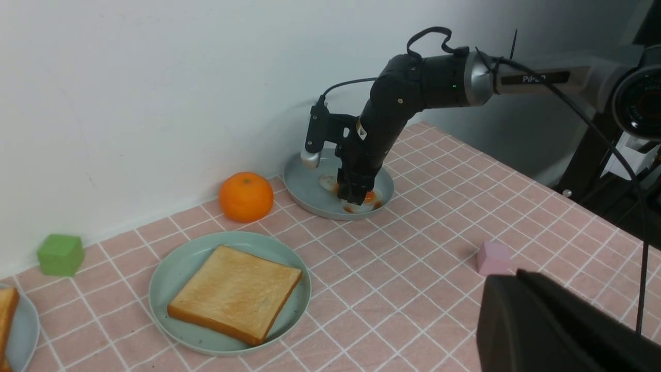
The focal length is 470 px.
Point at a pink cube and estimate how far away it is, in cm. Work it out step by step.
Position in the image: (494, 256)
Edge pixels: (477, 258), (510, 258)
Apparent size = 510 - 477 = 33 px
Real size: about 4.4 cm
Distance from the camera = focal length * real size / apparent size = 470 * 4.4 / 33 = 62.7 cm
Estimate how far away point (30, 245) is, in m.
0.555
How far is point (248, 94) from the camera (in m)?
0.665
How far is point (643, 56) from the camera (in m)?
0.419
